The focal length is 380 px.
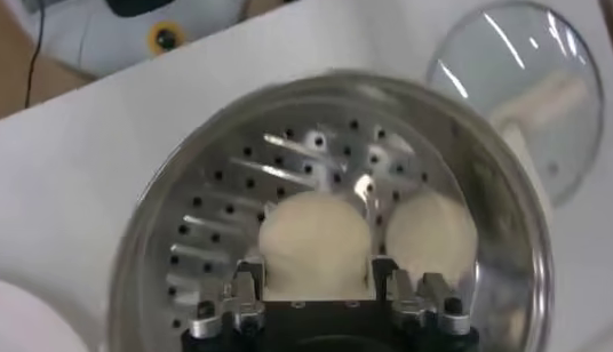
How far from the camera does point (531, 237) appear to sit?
272mm

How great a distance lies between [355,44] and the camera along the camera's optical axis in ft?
1.514

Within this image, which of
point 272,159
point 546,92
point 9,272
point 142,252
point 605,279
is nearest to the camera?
point 142,252

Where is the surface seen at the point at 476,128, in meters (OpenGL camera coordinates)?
(0.116, 0.032, -0.259)

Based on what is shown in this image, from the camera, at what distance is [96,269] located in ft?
1.295

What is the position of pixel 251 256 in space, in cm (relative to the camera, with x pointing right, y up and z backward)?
(-4.3, -6.2, -28.8)

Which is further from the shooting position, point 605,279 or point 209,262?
point 605,279

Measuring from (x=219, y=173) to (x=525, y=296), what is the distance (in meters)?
0.250

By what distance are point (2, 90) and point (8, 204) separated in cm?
84.8

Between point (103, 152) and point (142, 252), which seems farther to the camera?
point (103, 152)

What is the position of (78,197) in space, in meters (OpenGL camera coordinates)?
(-0.240, -0.022, -0.389)

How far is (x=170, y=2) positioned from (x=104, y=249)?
26.73 inches

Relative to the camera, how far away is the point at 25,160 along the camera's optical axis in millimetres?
376

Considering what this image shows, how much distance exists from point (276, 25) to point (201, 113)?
0.134 meters

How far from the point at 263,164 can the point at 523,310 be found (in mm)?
228

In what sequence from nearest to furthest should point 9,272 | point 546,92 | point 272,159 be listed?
point 272,159
point 9,272
point 546,92

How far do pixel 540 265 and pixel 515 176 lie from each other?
70 mm

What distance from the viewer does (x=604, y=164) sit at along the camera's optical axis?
56.0cm

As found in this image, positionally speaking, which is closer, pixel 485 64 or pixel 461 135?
pixel 461 135

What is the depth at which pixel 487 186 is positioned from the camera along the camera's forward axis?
0.976 ft

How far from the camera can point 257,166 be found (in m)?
0.290

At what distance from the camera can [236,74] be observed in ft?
1.403

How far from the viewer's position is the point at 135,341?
24.7 cm
